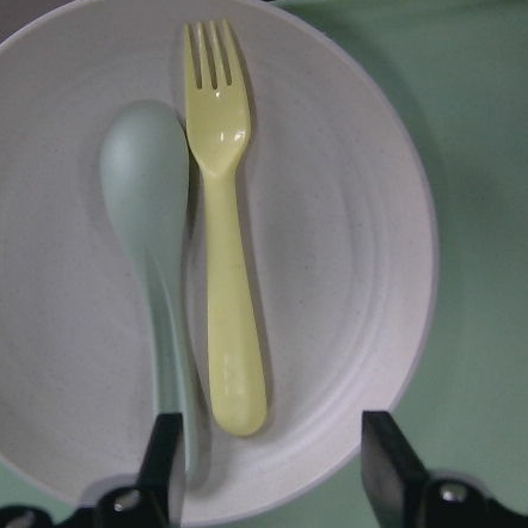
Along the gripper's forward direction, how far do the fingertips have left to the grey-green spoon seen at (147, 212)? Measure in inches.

Around 2.4 inches forward.

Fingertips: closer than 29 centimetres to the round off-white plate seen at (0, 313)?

yep

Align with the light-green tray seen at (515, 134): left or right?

For the light-green tray seen at (515, 134), it's right.

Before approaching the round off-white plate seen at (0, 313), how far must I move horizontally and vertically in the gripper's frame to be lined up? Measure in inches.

Move the gripper 4.3 inches left and 0.8 inches up.

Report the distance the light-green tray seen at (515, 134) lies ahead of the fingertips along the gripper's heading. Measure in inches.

Around 2.6 inches forward.

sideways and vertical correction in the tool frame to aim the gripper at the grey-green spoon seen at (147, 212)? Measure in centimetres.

The alignment correction needed for the grey-green spoon seen at (147, 212) in the gripper frame is 4.5 centimetres left and 6.4 centimetres up.

